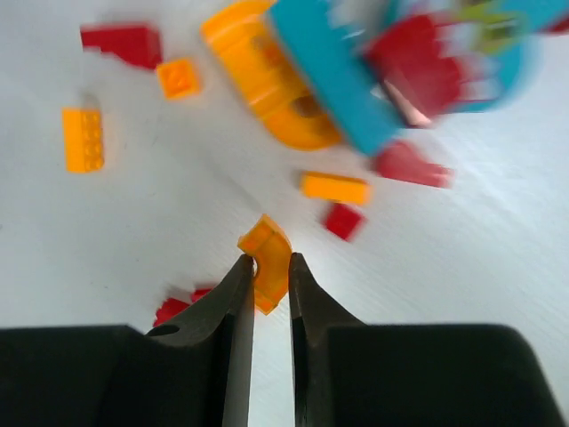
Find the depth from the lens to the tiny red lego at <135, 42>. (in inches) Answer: 6.2
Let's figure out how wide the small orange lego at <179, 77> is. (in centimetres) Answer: 1.8
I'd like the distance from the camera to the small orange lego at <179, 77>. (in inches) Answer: 6.5
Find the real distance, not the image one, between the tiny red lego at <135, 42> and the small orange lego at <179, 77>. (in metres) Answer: 0.024
